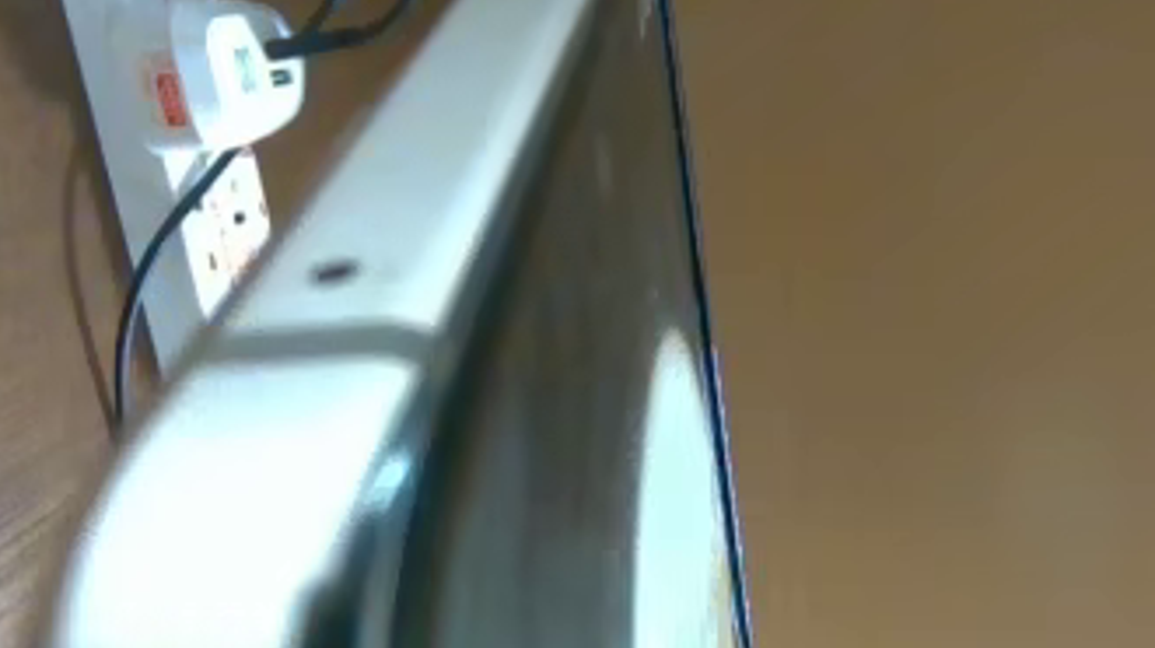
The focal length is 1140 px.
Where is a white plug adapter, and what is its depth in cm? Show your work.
Position in the image: (194, 96)
Endpoints: (93, 109), (273, 62)
Apparent span = sqrt((273 - 93)^2 + (109 - 62)^2) = 186 px
Actual span: about 6.5 cm
Depth = focal length * actual span / apparent span = 1140 * 6.5 / 186 = 39.8 cm
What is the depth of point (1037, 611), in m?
0.804
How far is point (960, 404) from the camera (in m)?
0.771
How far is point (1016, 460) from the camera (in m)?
0.773
